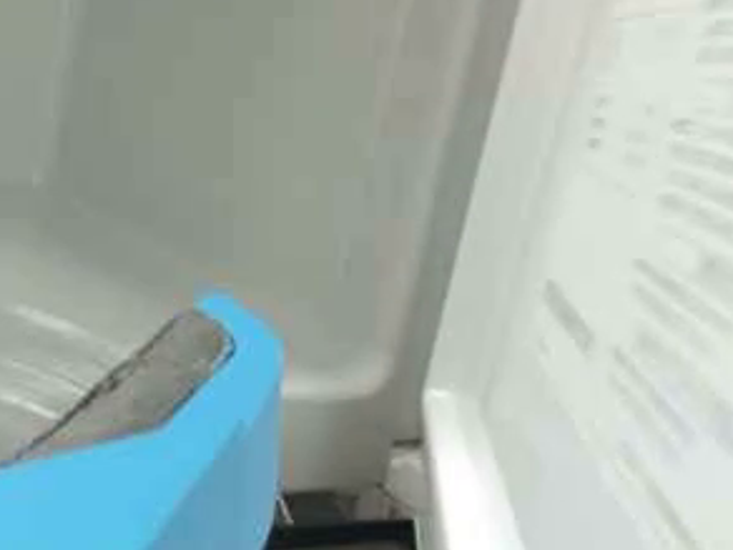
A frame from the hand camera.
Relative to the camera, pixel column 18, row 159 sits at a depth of 19.6 inches.
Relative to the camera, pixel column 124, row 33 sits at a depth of 18.5 inches.
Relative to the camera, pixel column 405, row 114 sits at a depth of 13.2 inches.
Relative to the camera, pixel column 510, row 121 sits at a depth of 11.3 inches.
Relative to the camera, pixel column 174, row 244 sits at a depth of 16.7 inches.
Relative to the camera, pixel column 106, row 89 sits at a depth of 18.8 inches.
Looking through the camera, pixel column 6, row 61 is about 19.1 inches away.
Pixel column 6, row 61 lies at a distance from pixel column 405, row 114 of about 9.3 inches.
